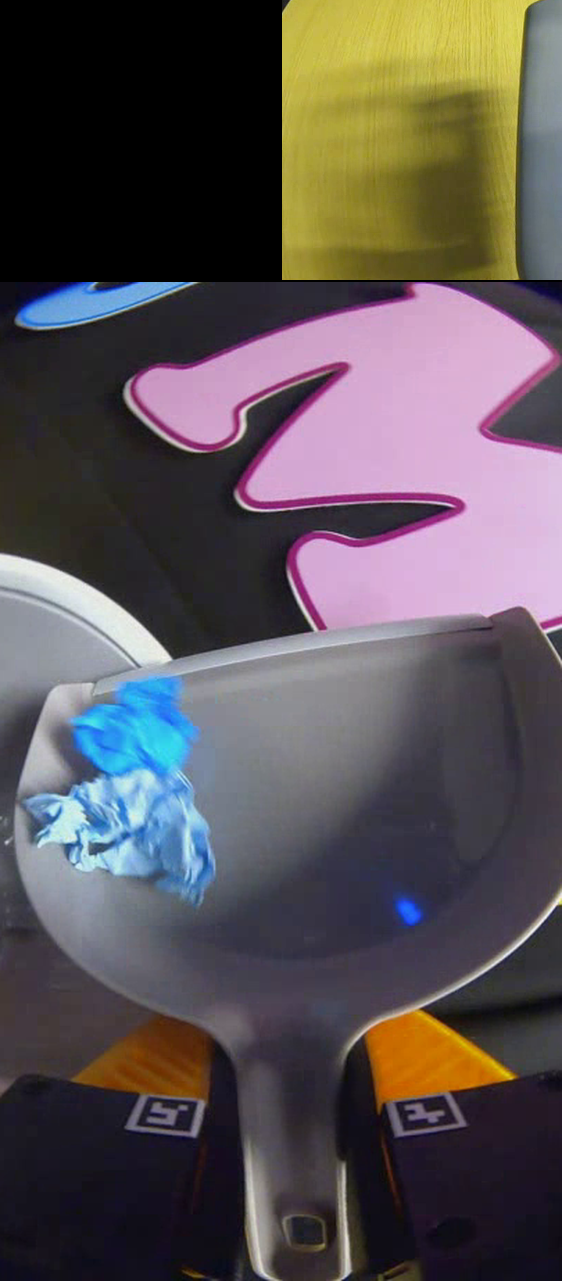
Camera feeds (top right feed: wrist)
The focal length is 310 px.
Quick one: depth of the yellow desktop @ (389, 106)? It's about 28.3 centimetres away.
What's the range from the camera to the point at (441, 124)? Roughly 26.1 centimetres.
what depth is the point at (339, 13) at Estimated at 36.2 centimetres.
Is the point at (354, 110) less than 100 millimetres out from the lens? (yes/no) no
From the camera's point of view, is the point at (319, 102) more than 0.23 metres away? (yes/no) yes
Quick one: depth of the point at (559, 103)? Depth: 10.1 centimetres.
